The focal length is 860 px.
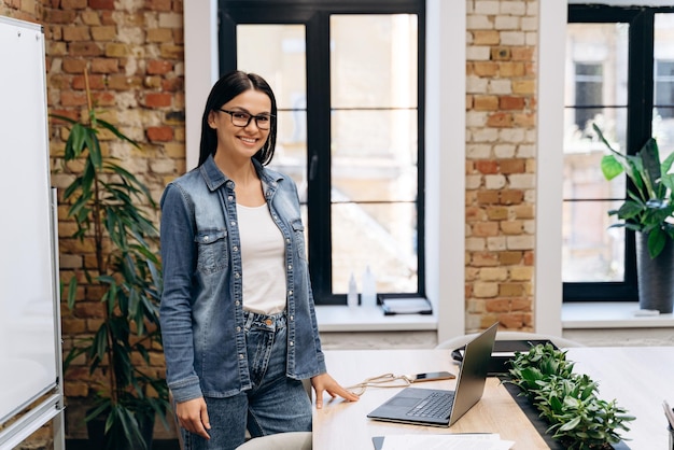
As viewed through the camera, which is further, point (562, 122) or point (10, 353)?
point (562, 122)

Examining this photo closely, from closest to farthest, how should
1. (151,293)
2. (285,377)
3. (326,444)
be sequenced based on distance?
1. (326,444)
2. (285,377)
3. (151,293)

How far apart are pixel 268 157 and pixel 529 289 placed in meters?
2.08

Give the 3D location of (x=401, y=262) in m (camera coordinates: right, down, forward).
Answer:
(0.34, 0.20, 4.63)

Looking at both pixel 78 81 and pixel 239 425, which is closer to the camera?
pixel 239 425

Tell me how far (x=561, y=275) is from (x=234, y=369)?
7.52 feet

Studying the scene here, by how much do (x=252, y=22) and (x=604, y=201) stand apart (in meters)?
2.09

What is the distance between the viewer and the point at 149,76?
4133 mm

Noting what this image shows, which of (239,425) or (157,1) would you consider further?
(157,1)

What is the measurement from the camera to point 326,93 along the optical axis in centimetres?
448

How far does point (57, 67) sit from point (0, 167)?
157 centimetres

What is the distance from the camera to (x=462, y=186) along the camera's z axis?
13.6ft

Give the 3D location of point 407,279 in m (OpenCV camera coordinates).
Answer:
(0.38, 0.29, 4.64)

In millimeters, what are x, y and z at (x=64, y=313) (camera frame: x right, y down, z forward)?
(-1325, 431, 4184)

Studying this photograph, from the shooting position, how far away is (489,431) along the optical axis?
2143 mm

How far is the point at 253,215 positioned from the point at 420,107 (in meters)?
2.23

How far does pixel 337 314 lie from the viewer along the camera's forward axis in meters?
4.36

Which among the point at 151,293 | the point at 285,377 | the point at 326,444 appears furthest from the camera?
the point at 151,293

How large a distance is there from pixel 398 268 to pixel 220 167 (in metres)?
2.28

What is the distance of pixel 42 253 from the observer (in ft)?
9.81

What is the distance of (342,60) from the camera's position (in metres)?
4.52

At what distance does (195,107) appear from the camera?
4.08 metres

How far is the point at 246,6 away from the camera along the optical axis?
4.44m
